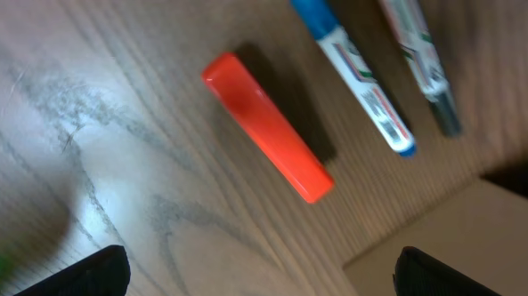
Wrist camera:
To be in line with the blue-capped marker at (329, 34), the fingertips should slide 4.1 centimetres right.
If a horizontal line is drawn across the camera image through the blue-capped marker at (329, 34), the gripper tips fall below it.
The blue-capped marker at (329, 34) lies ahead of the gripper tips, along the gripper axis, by 10.7 centimetres.
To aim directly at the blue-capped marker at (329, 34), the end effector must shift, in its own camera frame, up.
